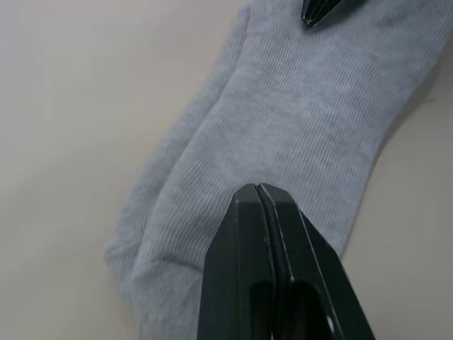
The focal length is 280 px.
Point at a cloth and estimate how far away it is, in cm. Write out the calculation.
Position in the image: (296, 109)
Edges: (184, 112), (359, 201)
Size in the image = sqrt((359 - 184)^2 + (201 - 112)^2) = 196 px
True size: about 7.4 cm
Depth = focal length * true size / size in the image = 280 * 7.4 / 196 = 10.6 cm
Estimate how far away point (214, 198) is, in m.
0.092
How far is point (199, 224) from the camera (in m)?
0.088
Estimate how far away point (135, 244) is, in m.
0.089
